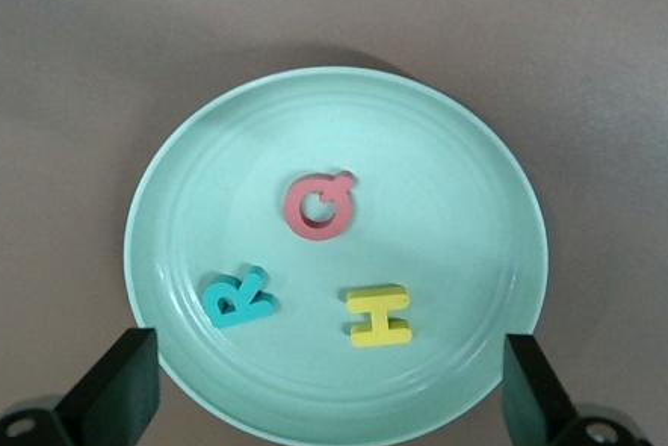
Looking down the gripper's axis, the fingertips are behind the green plate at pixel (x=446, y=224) by 5 inches.
From the hand's current position, the green plate is to the right.
